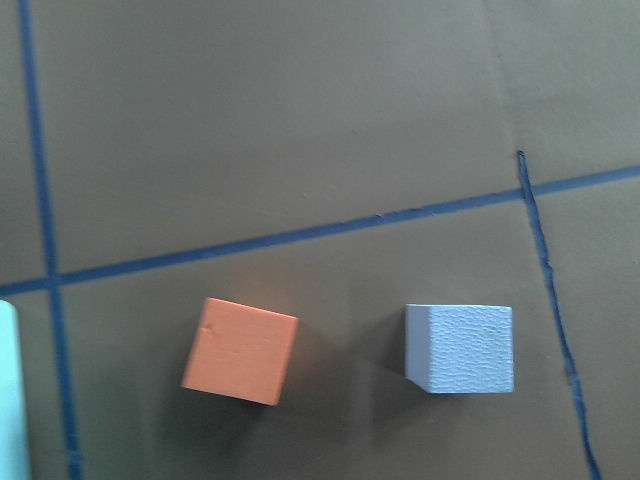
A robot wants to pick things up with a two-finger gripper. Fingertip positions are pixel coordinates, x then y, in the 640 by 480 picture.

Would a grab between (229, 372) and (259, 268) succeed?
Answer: No

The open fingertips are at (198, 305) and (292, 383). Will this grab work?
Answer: Yes

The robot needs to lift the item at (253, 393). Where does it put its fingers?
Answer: [[187, 334], [299, 361]]

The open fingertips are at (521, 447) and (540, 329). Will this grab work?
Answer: No

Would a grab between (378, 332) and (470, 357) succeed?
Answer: No

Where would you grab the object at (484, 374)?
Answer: [[418, 398], [453, 289]]

